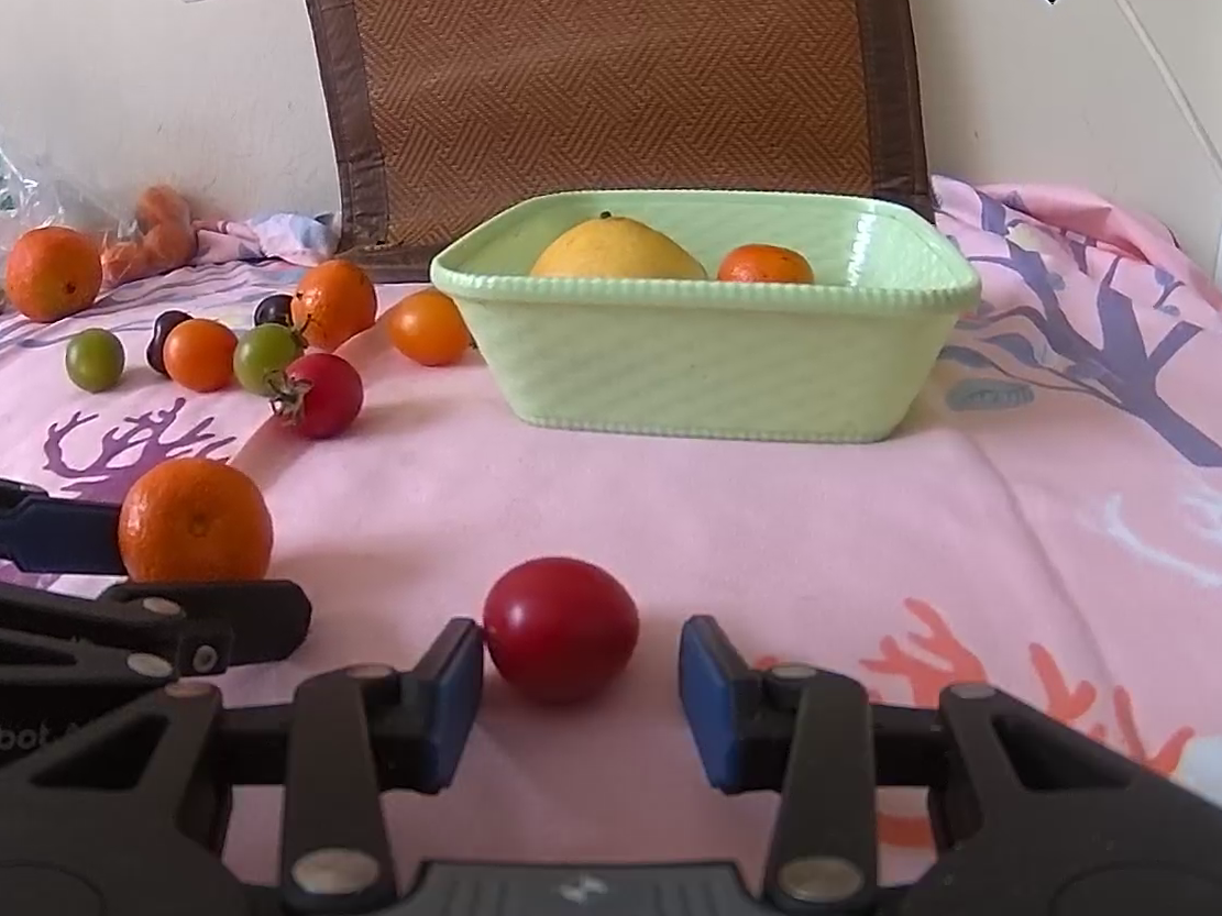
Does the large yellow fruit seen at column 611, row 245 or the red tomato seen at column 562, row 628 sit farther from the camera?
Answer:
The large yellow fruit.
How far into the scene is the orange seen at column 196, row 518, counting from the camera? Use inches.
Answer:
~6.9 in.
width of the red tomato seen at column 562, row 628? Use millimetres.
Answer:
~27 mm.
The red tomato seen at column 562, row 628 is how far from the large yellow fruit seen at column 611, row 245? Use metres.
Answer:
~0.143 m.
